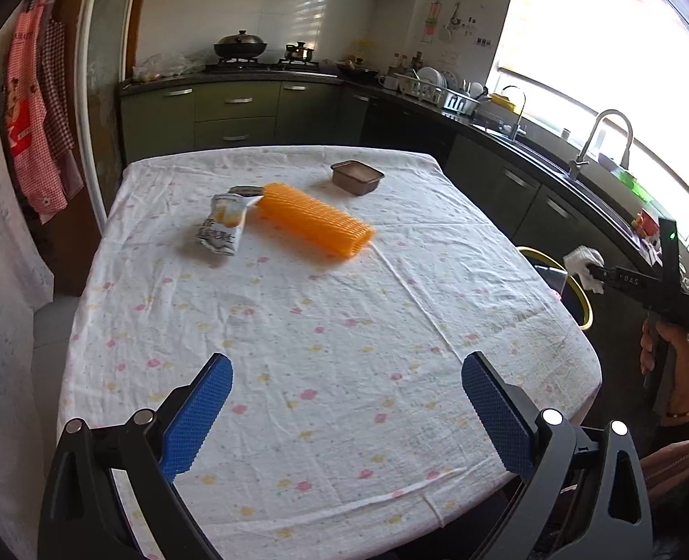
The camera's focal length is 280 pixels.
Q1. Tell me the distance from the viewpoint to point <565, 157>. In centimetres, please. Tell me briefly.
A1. The camera sees point <565, 157> at a depth of 98.3 cm.

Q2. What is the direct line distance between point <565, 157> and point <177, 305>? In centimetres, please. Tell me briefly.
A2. distance from point <565, 157> to point <177, 305> is roughly 158.2 cm

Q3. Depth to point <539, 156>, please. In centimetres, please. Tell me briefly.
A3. The estimated depth of point <539, 156> from the camera is 100.9 cm.

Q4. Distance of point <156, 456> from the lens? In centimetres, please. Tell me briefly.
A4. From where the picture was taken, point <156, 456> is about 5.2 cm away.

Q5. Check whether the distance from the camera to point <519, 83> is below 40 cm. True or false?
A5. False.

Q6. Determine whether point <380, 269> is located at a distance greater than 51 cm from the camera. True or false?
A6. False.

